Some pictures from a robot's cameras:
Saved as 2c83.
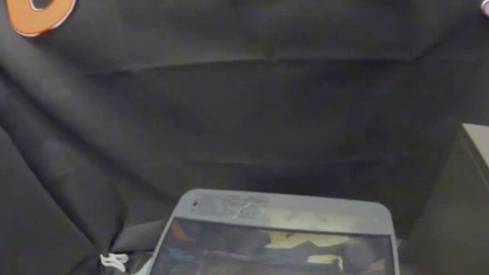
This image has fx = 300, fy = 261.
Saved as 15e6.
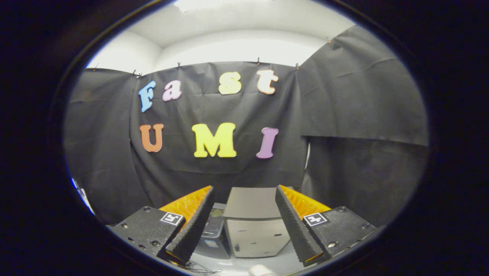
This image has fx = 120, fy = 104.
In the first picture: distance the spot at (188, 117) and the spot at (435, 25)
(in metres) 0.617
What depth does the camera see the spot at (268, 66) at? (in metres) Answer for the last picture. 1.020
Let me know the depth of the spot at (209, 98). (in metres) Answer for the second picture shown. 0.989
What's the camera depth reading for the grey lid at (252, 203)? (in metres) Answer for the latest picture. 0.569
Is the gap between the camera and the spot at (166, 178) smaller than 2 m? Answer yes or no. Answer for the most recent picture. yes
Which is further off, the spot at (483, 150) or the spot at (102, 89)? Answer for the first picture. spot at (102, 89)
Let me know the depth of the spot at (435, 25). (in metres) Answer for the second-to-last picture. 0.490
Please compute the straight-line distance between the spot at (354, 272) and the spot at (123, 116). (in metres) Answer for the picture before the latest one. 0.682
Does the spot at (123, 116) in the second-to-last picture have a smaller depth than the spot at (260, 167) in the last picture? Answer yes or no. yes
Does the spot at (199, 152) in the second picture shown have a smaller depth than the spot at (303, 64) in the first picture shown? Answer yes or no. no
